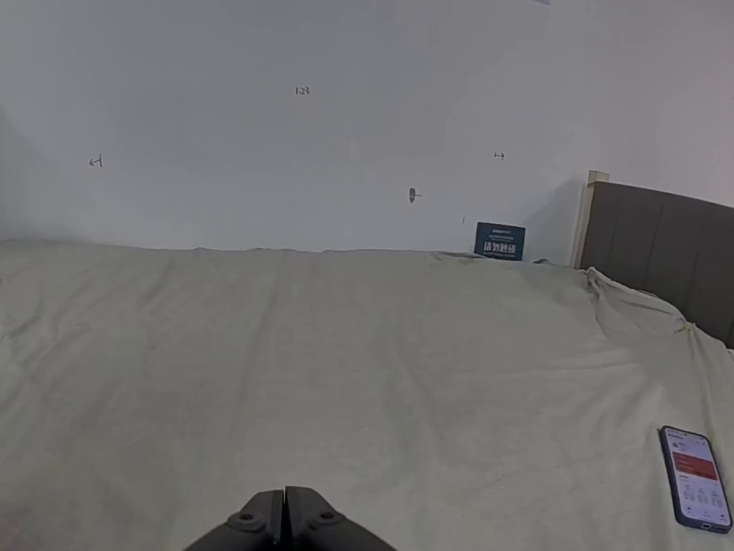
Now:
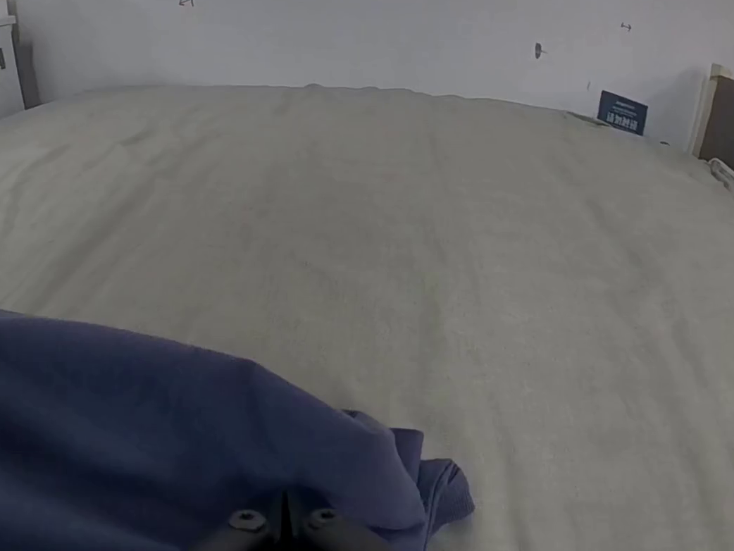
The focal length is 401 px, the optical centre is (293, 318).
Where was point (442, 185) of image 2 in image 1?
[243, 387]
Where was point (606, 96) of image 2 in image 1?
[482, 227]
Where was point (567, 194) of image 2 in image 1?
[371, 374]
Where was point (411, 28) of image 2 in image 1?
[292, 187]
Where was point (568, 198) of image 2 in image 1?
[368, 380]
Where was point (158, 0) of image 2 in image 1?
[72, 158]
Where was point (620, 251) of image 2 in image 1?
[395, 435]
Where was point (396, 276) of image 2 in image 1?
[160, 488]
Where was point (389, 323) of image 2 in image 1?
[140, 529]
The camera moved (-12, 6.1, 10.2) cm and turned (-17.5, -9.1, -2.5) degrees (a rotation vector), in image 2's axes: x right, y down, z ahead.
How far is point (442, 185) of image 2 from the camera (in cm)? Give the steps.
In image 1: (243, 387)
Lens distortion: too large to triangulate
Depth by eye ≈ 33.7 cm
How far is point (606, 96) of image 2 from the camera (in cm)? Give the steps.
In image 1: (482, 227)
Lens distortion: too large to triangulate
Depth by eye ≈ 79.6 cm
